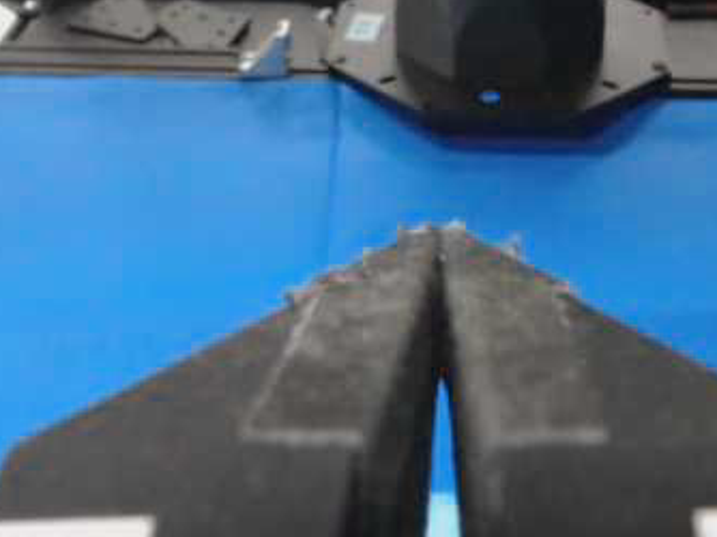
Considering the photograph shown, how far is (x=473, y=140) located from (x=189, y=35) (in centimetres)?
21.1

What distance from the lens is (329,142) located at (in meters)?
0.749

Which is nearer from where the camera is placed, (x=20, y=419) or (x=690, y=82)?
(x=20, y=419)

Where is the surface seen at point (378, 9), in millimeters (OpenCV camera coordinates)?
(12, -156, 837)

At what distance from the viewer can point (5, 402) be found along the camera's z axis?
0.573 meters

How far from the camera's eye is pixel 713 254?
0.654m

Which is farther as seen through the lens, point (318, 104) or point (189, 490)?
point (318, 104)

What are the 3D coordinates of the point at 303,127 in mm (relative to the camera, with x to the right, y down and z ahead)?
(-30, -77, 763)

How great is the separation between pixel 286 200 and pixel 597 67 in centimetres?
19.6

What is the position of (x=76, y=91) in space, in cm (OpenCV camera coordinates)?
(-16.0, -10.1, 80.1)

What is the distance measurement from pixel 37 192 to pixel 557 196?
0.261 metres

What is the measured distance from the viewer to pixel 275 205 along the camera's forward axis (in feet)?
2.288

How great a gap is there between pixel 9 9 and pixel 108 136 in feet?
0.787

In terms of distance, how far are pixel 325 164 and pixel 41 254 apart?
0.503ft

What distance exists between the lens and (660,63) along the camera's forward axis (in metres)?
0.772

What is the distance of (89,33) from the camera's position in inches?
34.16

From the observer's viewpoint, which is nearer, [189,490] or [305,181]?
[189,490]

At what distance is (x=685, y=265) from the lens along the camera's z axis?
64.6 centimetres

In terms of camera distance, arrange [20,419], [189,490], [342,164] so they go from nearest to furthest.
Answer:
[189,490]
[20,419]
[342,164]

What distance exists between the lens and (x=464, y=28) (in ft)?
2.390

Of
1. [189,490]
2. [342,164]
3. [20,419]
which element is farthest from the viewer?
[342,164]

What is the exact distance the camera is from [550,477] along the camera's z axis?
80 millimetres

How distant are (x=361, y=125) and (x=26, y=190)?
0.179 meters
